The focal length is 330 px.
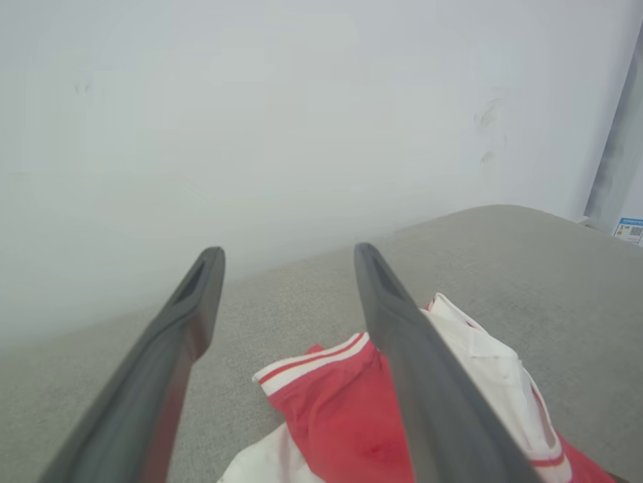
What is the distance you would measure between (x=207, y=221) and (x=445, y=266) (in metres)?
0.368

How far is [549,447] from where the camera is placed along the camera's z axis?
0.184m

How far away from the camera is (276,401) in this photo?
0.221 metres

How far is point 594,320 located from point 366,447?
0.938 ft

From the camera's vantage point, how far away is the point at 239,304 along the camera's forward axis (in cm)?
37.7

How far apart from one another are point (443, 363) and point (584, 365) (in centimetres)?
30.4

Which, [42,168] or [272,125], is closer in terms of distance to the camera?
[42,168]

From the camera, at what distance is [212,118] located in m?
0.473

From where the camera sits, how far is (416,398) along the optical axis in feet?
0.212

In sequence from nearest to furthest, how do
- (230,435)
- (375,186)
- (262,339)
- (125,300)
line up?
(230,435)
(262,339)
(125,300)
(375,186)

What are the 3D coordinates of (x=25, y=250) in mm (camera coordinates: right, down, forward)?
(-418, 13, 432)

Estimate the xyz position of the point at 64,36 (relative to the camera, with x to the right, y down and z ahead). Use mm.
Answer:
(-310, -247, 359)

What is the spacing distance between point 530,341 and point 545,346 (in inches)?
0.49

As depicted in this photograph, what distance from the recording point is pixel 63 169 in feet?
1.361

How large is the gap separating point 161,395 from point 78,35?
49.0 centimetres

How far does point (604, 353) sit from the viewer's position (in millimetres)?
293

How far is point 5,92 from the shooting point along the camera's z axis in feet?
1.162

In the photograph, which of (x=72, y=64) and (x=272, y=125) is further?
(x=272, y=125)

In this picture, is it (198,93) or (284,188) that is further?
(284,188)

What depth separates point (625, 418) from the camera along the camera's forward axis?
0.790 feet

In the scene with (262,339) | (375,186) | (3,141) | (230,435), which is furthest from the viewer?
(375,186)

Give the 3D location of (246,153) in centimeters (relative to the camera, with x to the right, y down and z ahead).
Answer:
(-12.0, -14.2, 51.6)

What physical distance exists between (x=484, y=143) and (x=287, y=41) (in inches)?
20.04
